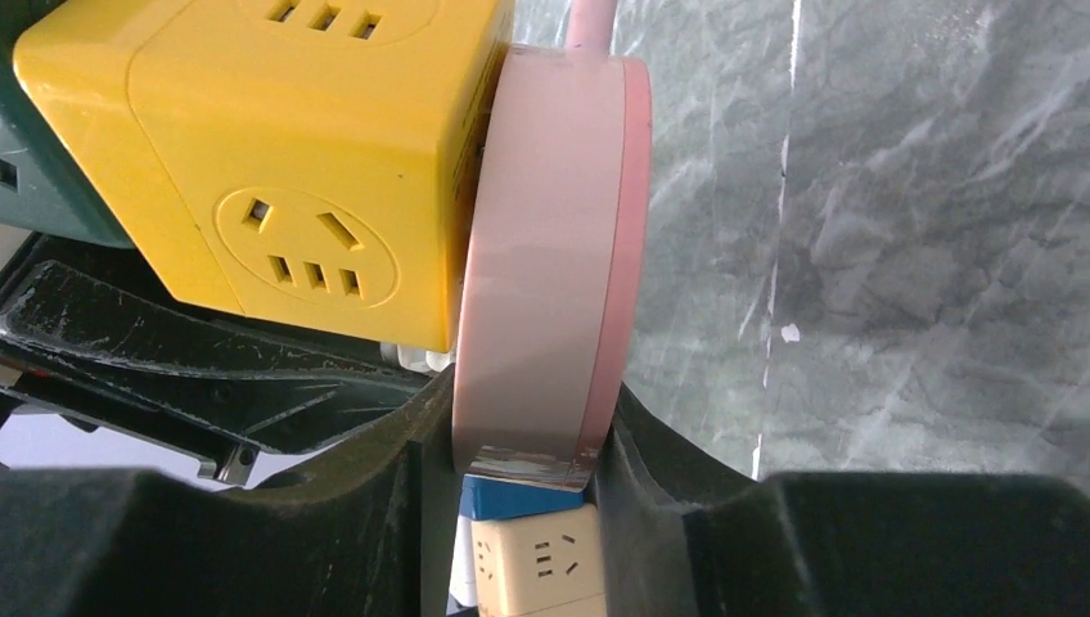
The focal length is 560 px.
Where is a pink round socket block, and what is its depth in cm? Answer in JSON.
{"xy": [566, 172], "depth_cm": 9.7}
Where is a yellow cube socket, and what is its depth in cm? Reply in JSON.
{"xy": [266, 122], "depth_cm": 8.0}
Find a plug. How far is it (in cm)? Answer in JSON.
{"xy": [535, 552], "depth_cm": 27.4}
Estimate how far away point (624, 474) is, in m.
0.083
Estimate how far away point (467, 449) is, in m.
0.111
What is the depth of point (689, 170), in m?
0.217
